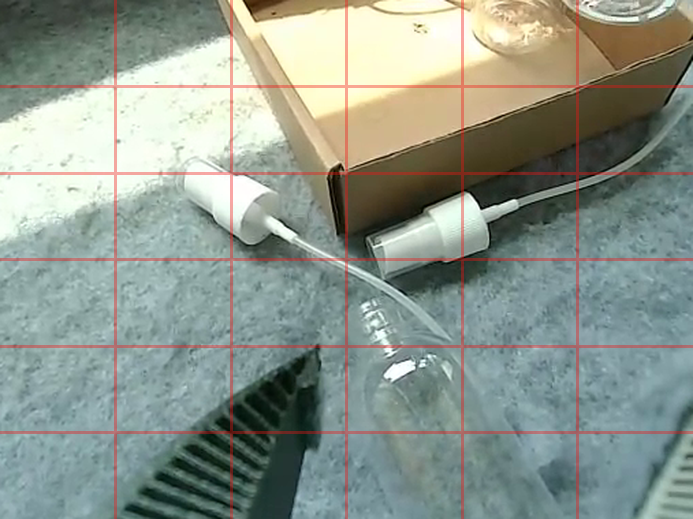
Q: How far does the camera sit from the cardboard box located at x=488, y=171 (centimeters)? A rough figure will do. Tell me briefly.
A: It's 25 centimetres away.
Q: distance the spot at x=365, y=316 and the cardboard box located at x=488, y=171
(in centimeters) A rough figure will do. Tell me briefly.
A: I get 8 centimetres.
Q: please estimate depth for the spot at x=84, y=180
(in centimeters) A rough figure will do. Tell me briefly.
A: Roughly 27 centimetres from the viewpoint.
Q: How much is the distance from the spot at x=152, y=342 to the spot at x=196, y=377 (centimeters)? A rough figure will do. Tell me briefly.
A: Just about 2 centimetres.
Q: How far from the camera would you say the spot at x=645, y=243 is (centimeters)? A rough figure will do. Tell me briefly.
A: It's 23 centimetres away.
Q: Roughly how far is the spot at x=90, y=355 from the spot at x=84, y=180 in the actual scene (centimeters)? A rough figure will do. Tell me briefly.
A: 8 centimetres or so.
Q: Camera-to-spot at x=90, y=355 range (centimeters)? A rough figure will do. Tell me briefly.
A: It's roughly 23 centimetres from the lens.
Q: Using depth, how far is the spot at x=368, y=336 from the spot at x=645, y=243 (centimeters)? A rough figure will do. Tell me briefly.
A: Straight line: 11 centimetres.
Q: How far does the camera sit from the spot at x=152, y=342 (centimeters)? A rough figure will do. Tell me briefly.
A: 23 centimetres or so.
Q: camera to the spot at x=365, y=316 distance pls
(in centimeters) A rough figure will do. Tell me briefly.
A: Estimated at 23 centimetres.
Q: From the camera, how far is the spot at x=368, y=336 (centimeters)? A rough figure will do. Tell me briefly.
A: About 22 centimetres.
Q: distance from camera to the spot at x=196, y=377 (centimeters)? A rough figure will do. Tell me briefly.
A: The camera is 22 centimetres from the spot at x=196, y=377.
